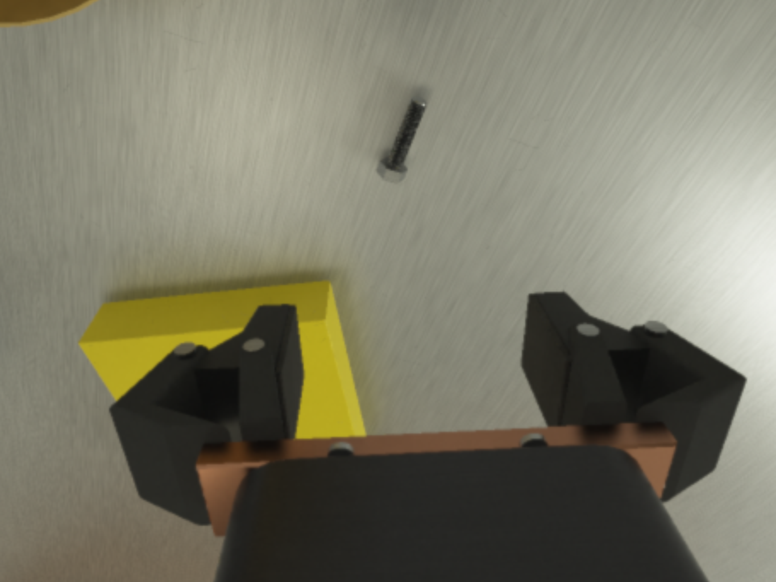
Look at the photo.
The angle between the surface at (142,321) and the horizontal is 90°.
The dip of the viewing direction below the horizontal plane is 50°.
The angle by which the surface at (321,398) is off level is 0°.
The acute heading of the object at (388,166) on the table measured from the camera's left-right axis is 71°.
